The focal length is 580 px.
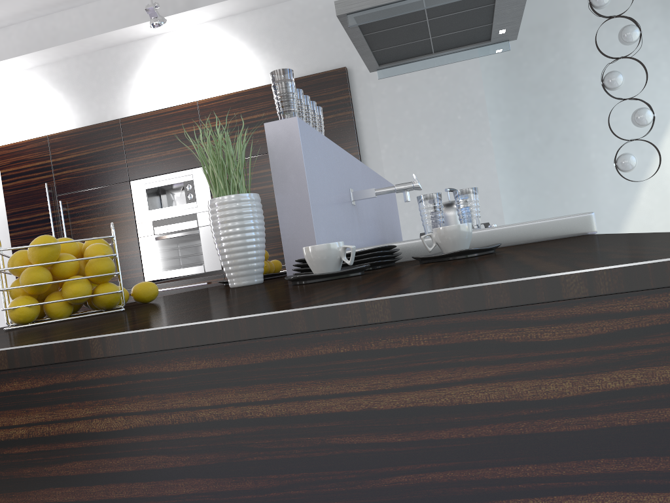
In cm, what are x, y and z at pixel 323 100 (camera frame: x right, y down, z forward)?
(-10, -131, 502)

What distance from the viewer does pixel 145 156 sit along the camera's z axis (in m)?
5.42

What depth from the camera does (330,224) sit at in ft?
5.95

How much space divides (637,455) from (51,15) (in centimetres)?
611

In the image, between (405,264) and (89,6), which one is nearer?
(405,264)

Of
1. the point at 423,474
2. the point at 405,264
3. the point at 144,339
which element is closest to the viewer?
the point at 423,474

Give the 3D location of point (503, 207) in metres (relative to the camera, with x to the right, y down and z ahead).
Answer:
(1.63, -0.42, 5.60)

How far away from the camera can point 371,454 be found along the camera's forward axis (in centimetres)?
49

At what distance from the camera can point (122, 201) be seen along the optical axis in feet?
18.0

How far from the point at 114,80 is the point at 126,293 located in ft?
15.9

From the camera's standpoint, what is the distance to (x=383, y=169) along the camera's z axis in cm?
498

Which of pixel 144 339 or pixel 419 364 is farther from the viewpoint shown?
pixel 144 339

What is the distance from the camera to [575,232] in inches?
57.8

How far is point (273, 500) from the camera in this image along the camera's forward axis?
20.1 inches

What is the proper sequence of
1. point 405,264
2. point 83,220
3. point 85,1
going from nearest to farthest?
point 405,264 → point 85,1 → point 83,220

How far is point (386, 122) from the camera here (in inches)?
196

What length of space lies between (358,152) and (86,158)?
8.71 ft

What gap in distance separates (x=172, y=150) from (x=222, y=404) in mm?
5145

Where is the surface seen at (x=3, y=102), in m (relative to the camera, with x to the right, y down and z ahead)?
(-3.32, -1.49, 5.82)

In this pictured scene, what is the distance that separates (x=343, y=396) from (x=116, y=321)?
1.29ft

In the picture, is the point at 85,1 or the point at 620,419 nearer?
the point at 620,419

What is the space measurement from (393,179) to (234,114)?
5.09 feet

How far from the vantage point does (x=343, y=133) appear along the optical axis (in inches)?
197
